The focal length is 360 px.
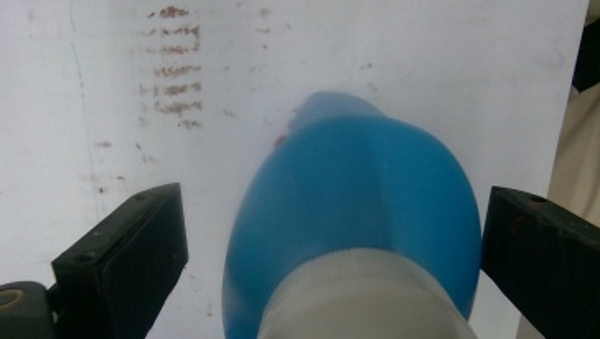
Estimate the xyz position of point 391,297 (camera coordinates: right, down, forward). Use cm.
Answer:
(1.1, 1.6, 4.4)

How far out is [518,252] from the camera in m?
0.08

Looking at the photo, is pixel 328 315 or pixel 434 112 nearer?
pixel 328 315

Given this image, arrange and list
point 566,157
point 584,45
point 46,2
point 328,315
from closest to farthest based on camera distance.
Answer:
point 328,315 → point 46,2 → point 566,157 → point 584,45

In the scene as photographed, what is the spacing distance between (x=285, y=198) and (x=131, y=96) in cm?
19.0

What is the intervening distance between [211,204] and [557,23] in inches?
9.19

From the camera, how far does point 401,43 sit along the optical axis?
0.701 feet

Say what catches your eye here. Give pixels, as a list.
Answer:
- bottle (351,195)

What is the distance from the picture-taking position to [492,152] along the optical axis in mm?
224

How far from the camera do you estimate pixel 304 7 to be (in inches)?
8.30

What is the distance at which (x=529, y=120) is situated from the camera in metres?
0.22

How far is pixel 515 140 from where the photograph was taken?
222 millimetres

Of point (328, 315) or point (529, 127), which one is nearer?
point (328, 315)

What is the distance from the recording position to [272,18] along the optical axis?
21.2 centimetres

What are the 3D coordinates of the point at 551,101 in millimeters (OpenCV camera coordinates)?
(151, -41, 216)

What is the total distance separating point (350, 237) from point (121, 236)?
0.146 ft

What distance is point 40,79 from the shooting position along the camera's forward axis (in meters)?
0.22

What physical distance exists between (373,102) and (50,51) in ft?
0.65
